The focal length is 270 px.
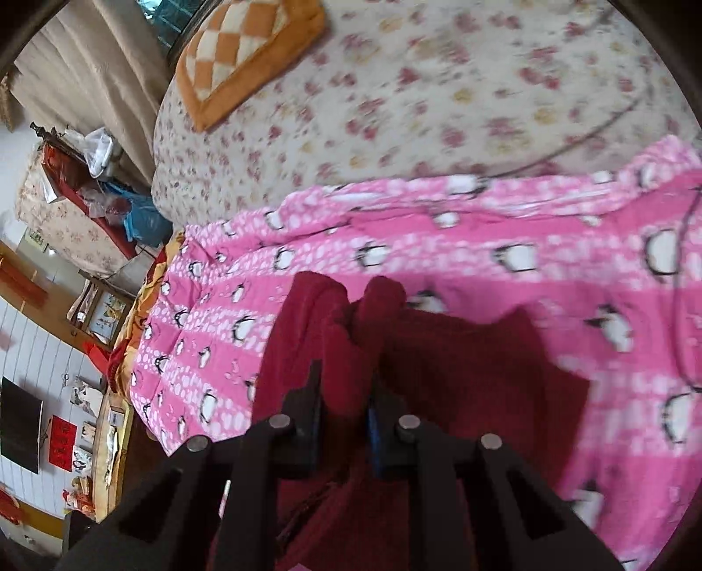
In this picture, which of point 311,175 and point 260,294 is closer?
point 311,175

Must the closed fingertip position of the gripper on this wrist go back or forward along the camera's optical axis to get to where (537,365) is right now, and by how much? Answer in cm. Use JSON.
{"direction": "forward", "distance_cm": 2.6}

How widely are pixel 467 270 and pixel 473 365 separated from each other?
0.119 m

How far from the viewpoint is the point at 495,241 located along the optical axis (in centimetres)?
25.7

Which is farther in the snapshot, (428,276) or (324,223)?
(324,223)

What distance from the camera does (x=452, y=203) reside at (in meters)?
0.289

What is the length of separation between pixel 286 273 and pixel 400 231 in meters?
0.207

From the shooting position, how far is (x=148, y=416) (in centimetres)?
52.4

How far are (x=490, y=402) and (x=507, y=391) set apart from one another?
0.051 feet

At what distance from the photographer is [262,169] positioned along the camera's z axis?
0.464 metres

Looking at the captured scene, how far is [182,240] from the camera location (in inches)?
29.29

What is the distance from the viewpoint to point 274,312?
1.313 feet

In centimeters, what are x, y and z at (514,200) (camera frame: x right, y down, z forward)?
(19.9, -11.3, 24.2)

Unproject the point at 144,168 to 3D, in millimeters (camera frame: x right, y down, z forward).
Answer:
(-774, -520, 761)

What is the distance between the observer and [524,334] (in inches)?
7.02

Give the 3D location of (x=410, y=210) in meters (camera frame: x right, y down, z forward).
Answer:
(0.091, -0.115, 0.325)

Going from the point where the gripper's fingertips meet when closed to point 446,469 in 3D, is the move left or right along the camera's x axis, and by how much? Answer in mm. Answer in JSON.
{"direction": "right", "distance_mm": 28}

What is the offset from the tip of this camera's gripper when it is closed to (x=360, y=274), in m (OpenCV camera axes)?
(0.026, -0.069, 0.212)

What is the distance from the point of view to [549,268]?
0.656 feet

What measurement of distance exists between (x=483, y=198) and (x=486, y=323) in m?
0.150

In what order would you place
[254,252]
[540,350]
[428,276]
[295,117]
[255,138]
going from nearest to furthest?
1. [540,350]
2. [428,276]
3. [295,117]
4. [255,138]
5. [254,252]

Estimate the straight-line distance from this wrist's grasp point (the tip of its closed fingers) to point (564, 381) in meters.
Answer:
0.162

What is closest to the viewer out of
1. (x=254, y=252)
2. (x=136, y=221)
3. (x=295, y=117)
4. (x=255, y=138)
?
(x=295, y=117)

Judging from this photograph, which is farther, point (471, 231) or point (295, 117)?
point (295, 117)

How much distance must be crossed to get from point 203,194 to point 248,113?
1.062 feet

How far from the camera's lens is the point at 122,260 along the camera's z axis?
127.9cm

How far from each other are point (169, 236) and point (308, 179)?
1.042m
